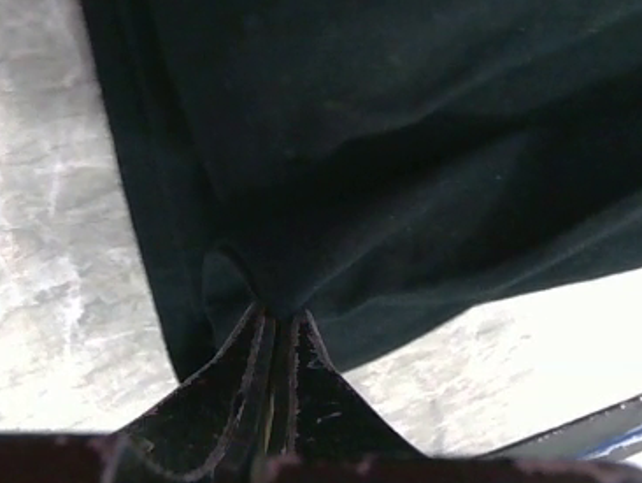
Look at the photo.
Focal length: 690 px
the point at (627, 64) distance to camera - 200mm.
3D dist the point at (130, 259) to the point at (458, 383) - 200mm.
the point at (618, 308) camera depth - 336mm.
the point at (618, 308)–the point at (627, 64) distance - 170mm.
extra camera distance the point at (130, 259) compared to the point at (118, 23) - 52mm.
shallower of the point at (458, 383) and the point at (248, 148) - The point at (248, 148).
